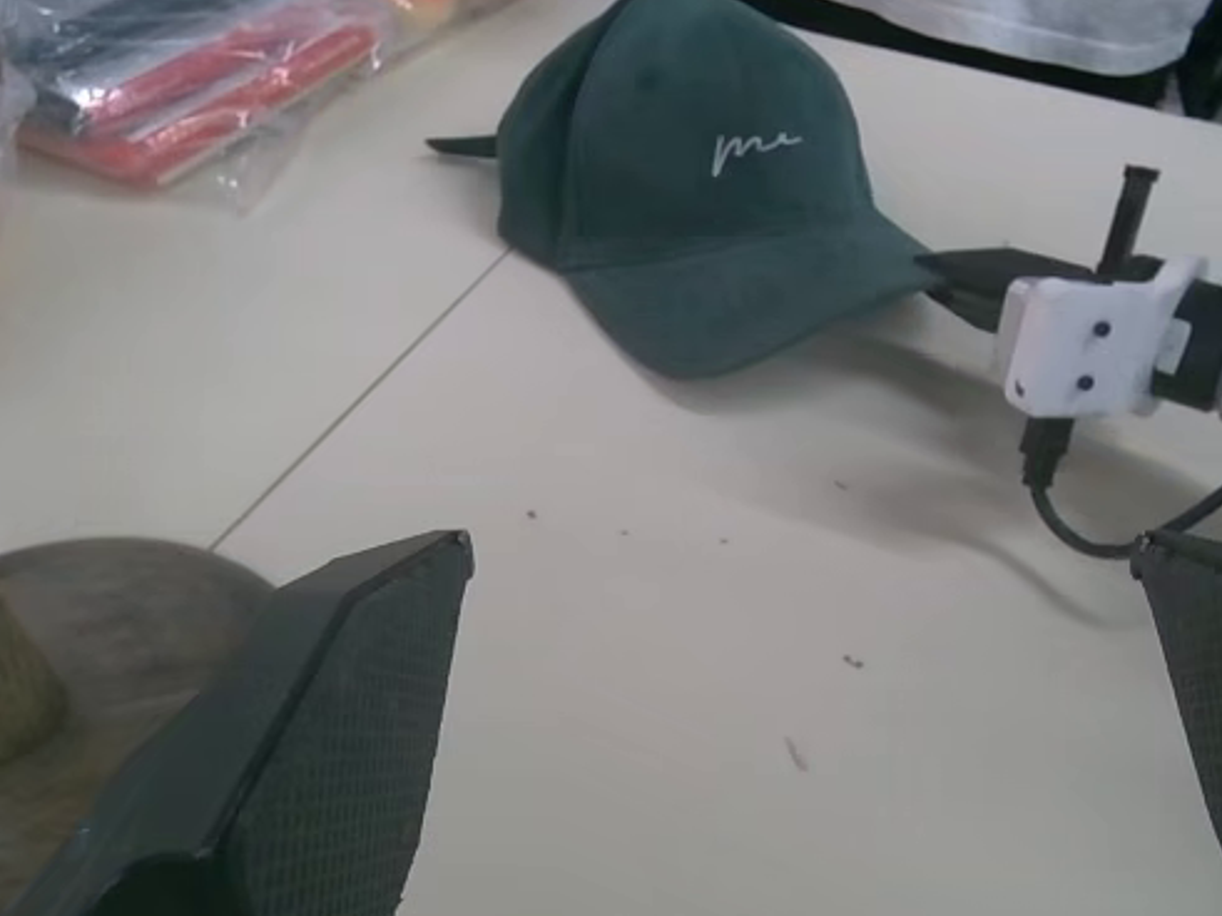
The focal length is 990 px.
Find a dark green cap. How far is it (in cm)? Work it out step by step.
Pixel: (680, 150)
Edges: (577, 292), (843, 90)
Size in the image = √((843 - 577)² + (292 - 90)²) = 334 px
True size ≈ 15.1 cm
Depth = focal length × true size / size in the image = 990 × 15.1 / 334 = 44.8 cm
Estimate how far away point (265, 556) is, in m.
0.33
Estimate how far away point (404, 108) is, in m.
0.56
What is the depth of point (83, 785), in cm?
25.8
